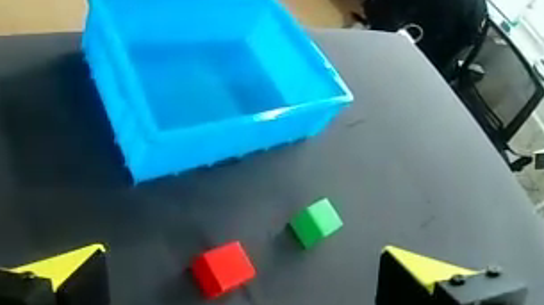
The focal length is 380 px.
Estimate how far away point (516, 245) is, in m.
0.48
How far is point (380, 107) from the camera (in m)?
0.53
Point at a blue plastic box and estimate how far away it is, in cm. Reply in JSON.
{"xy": [211, 75], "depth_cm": 40.0}
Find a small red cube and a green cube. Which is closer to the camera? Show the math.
Small red cube: at (222, 268), depth ~ 24.3 cm
Green cube: at (318, 222), depth ~ 30.4 cm
Comparison: 24.3 < 30.4
Closer: small red cube
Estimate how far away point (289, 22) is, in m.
0.42
